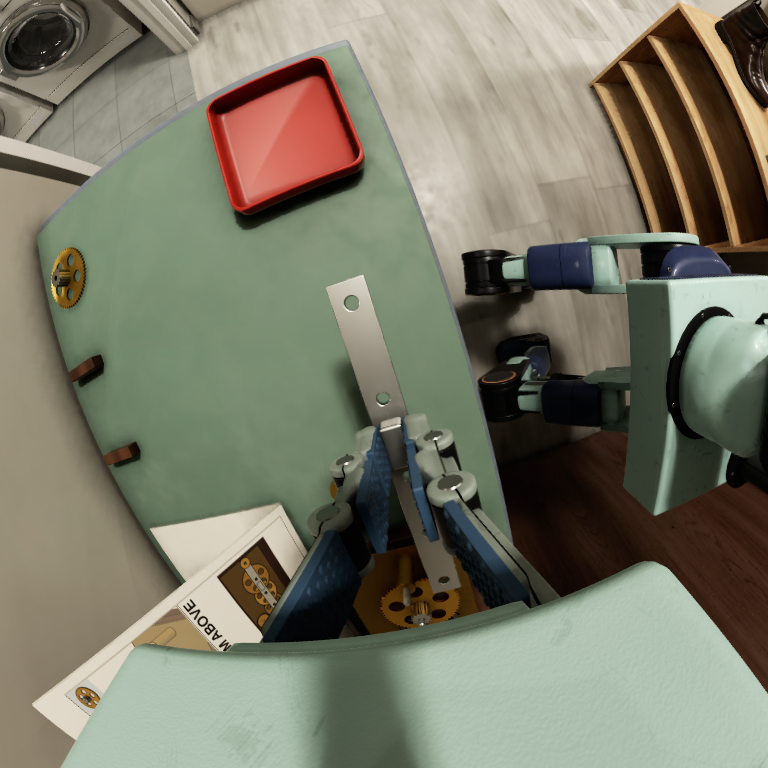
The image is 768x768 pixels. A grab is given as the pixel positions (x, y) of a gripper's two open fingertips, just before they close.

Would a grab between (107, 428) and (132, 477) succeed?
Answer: Yes

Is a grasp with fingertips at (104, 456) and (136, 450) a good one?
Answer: No

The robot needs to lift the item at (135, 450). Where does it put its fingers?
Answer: [[117, 437], [130, 466]]

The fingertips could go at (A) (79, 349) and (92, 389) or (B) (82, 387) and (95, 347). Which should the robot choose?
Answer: A

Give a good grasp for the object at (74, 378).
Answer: [[83, 353], [94, 382]]

